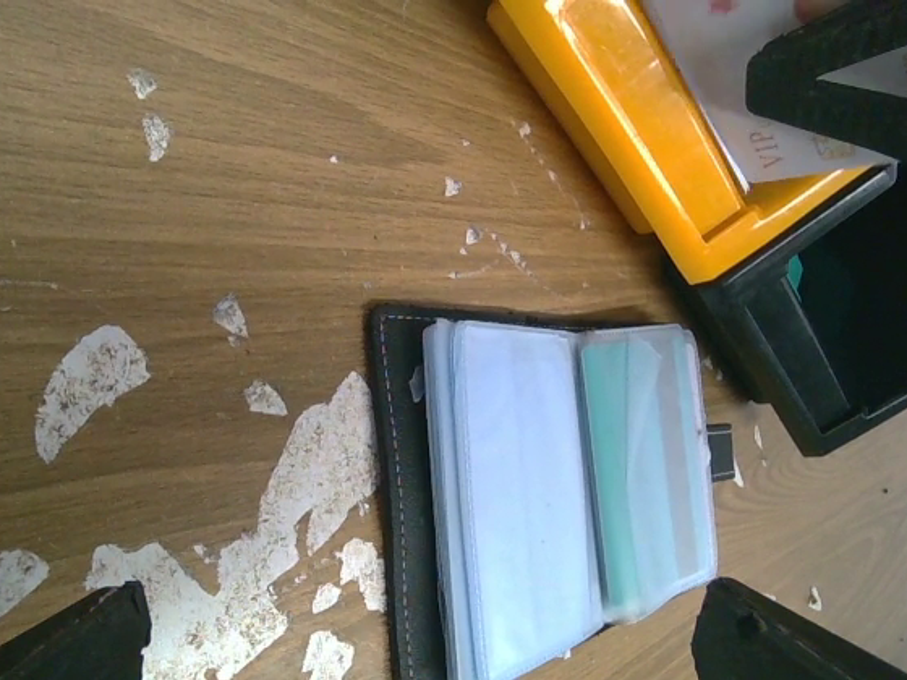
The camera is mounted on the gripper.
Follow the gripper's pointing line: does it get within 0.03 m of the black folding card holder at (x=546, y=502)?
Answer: No
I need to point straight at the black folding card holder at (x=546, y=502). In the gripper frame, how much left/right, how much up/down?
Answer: Move 1.5 in right and 1.4 in down.
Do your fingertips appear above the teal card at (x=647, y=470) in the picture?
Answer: No.
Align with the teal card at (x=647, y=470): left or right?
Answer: The teal card at (x=647, y=470)? right.
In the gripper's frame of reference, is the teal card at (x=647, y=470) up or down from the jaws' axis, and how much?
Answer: Go 1.7 in down.
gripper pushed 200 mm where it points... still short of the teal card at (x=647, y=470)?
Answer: No
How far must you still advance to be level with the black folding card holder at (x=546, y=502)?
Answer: Around 3.2 in forward.
